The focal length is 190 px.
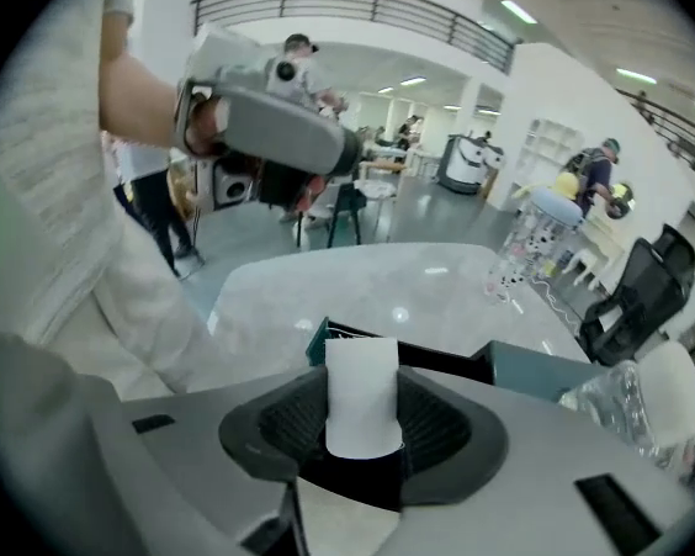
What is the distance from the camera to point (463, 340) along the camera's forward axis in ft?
0.830

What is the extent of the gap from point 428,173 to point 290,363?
4618mm

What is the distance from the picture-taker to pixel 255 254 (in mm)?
1472

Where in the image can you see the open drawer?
(457, 358)

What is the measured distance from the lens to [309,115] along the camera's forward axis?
0.074 metres

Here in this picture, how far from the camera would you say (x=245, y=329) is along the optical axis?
25.8 cm

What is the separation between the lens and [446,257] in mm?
398

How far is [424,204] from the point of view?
2507mm

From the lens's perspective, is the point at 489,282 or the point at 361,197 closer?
the point at 489,282

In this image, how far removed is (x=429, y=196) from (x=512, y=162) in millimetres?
1958

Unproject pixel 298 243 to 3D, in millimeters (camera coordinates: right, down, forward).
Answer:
(-419, -294, 1563)

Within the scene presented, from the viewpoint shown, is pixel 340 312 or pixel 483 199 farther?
pixel 483 199

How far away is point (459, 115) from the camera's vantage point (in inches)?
110.78

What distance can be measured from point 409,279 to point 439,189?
11.699 feet

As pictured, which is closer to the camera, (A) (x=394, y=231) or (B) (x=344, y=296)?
(B) (x=344, y=296)

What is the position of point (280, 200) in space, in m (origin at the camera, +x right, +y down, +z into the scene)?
(-0.051, -0.058, 0.131)

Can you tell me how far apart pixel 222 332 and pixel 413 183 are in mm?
3701

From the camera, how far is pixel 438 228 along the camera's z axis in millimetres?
2052
